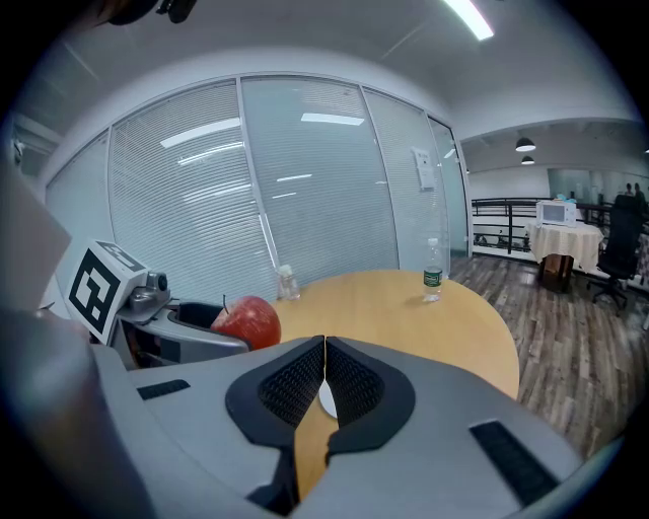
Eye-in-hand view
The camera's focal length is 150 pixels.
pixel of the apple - (x=247, y=320)
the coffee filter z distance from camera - No coffee filter visible
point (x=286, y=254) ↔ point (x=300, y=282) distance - 0.218 m
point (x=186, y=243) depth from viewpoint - 0.726 m
